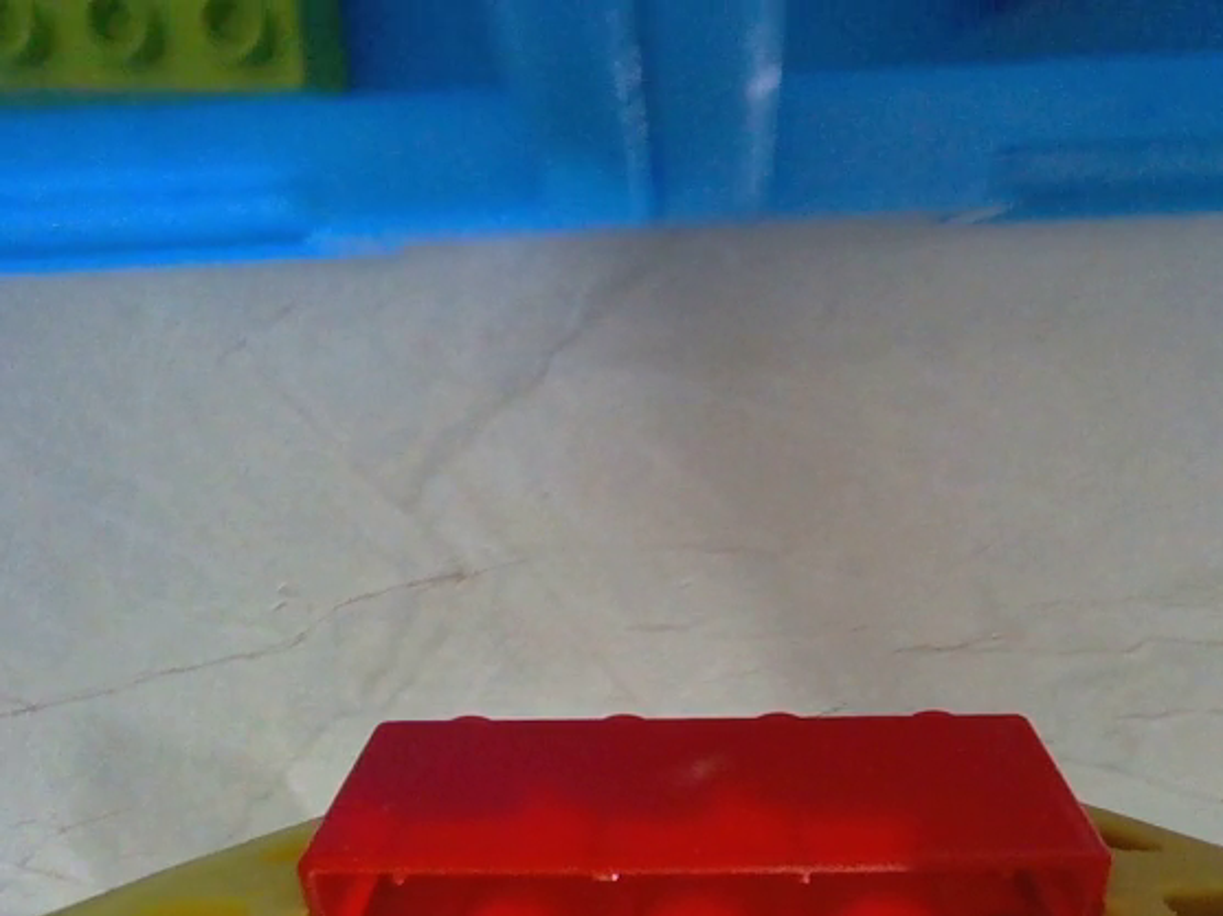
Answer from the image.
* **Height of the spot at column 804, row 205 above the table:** 2.2 inches
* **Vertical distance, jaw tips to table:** 3.2 inches
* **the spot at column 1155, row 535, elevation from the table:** 0.0 inches
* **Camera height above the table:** 6.4 inches
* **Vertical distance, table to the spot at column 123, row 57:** 1.0 inches
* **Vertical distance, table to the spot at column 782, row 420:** 0.0 inches
